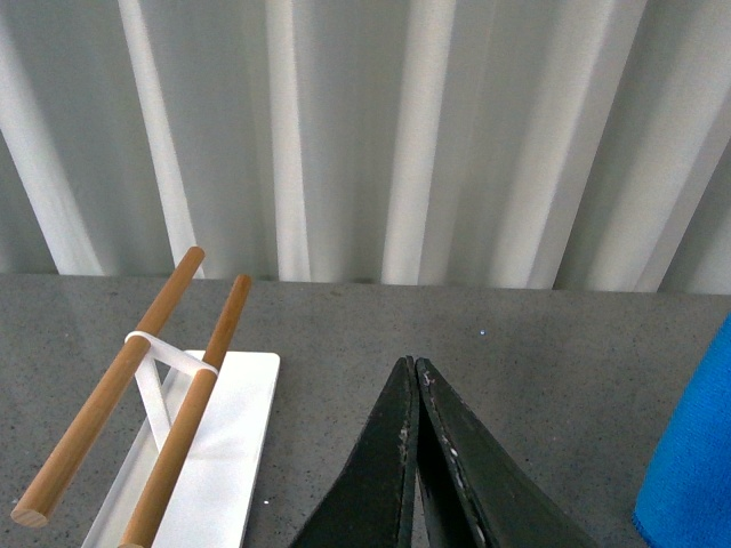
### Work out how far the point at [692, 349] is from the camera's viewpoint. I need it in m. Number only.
0.549

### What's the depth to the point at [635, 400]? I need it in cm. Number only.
47.3

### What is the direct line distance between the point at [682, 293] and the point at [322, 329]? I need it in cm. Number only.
52.7

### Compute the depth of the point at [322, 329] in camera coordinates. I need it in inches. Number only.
21.5

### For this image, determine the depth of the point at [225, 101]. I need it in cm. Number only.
52.1

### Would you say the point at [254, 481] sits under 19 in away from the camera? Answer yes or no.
Yes

